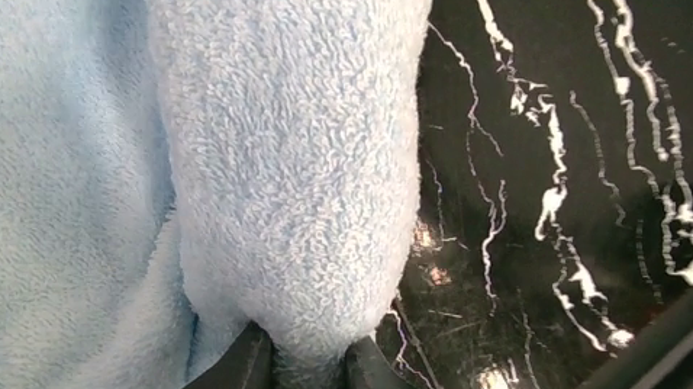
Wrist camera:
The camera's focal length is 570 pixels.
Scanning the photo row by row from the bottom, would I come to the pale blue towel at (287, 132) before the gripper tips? No.
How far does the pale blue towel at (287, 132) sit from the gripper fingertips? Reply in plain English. Straight-line range from the fingertips to the pale blue towel at (287, 132): 2.4in.
